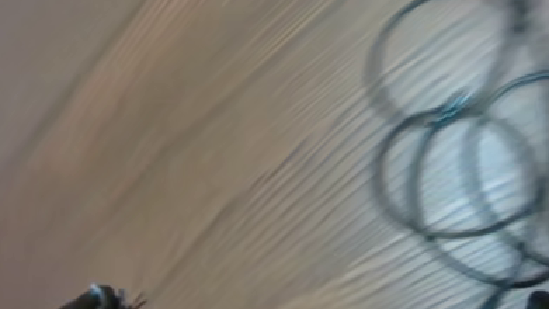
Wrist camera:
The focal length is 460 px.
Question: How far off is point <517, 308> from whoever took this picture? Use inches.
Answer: About 13.1in.

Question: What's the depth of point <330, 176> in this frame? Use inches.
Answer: About 16.5in from the camera.

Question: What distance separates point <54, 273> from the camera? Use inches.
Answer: Maybe 25.9in.

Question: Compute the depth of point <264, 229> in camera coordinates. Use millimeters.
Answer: The depth is 462mm.

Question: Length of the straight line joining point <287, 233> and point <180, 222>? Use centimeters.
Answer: The distance is about 13.9cm.

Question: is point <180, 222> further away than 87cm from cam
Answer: No.

